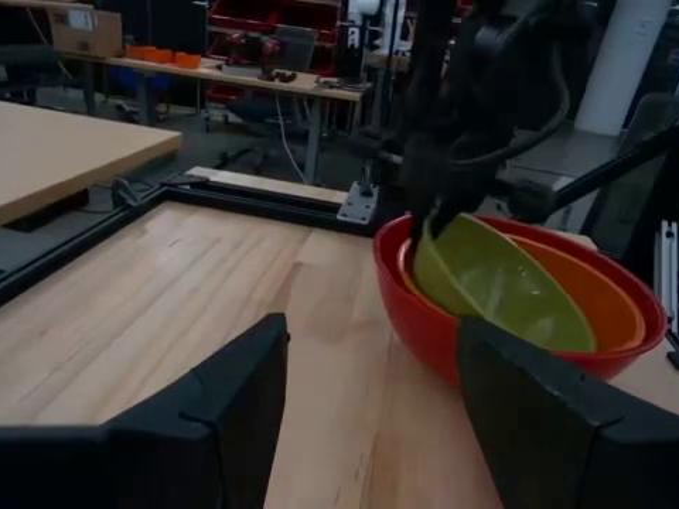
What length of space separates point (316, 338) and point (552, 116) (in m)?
0.300

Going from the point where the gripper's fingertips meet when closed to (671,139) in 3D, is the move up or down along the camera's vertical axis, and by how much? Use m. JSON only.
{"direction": "up", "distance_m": 0.170}

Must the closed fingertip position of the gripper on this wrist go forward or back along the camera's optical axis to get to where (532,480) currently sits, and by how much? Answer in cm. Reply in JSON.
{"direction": "back", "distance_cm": 3.5}

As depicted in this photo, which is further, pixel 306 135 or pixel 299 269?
pixel 306 135

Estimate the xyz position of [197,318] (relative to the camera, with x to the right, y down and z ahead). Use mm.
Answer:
(-151, 68, 484)

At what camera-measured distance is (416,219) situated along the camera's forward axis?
16.68 inches

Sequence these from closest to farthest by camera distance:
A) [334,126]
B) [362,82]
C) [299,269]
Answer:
[299,269], [362,82], [334,126]

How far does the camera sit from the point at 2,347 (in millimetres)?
413

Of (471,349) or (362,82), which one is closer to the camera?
(471,349)

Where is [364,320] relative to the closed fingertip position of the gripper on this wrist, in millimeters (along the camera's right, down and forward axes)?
(17, 54, 407)

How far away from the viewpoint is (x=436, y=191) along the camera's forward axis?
1.199ft

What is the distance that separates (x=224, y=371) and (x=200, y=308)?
44.8 cm

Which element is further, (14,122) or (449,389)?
(14,122)

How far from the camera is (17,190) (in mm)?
622

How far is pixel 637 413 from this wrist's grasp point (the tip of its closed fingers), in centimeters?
5.6

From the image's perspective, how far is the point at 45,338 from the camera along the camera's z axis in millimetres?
428

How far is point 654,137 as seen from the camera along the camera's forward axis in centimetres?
59.4

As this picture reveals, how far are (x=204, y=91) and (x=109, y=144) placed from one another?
3046mm

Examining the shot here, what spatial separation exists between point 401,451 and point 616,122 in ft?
17.415

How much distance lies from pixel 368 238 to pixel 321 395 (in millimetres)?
347

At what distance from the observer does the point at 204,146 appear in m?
3.371

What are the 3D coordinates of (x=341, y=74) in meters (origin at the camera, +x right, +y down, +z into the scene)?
(0.013, -1.121, 2.851)

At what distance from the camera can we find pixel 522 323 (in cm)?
43.4

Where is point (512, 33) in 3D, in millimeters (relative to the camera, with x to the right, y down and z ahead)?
(108, -138, 285)

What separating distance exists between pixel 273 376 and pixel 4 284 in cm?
50.4

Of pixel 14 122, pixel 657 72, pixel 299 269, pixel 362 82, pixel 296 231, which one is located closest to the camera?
pixel 299 269

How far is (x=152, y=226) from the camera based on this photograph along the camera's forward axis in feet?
2.179
